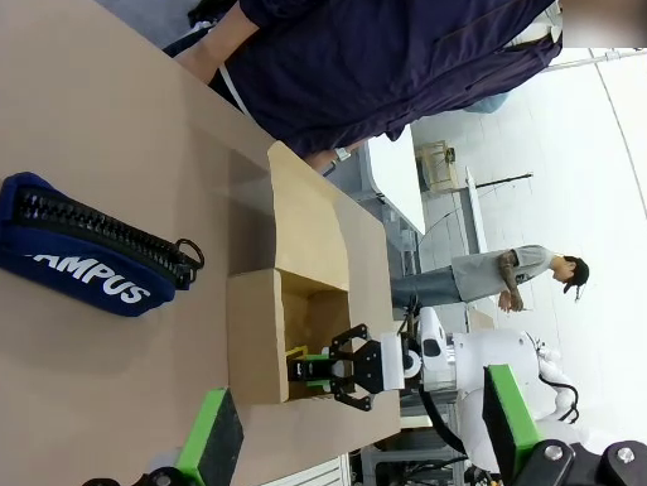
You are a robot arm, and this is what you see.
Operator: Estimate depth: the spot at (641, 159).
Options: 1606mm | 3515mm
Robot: 3515mm
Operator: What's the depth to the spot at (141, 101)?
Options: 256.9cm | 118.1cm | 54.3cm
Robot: 54.3cm
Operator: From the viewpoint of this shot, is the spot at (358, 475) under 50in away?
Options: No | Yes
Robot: No
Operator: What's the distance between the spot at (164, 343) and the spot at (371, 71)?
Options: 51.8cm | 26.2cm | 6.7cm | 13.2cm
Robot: 51.8cm
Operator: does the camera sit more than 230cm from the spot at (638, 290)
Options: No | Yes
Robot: Yes
